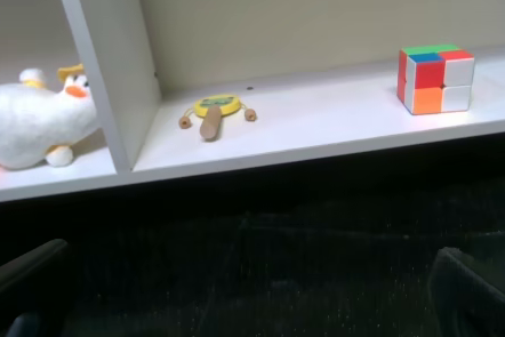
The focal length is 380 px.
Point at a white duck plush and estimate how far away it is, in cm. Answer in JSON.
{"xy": [33, 122], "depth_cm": 30.3}
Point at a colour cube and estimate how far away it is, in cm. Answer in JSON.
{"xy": [434, 79], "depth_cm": 32.4}
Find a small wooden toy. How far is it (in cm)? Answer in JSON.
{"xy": [216, 112], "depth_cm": 37.3}
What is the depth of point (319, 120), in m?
0.351
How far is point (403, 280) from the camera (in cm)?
29.4
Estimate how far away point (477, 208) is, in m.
0.355
